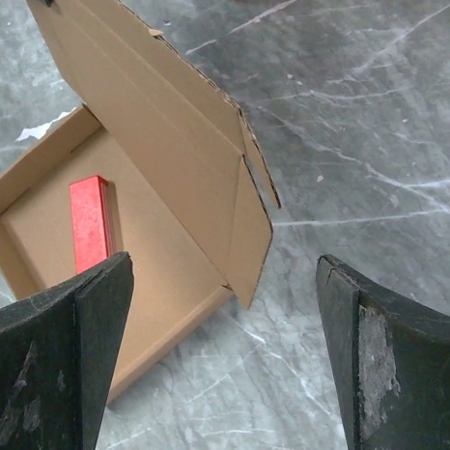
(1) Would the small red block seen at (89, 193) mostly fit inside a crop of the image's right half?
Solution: No.
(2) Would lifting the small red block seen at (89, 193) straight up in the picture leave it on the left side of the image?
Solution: Yes.
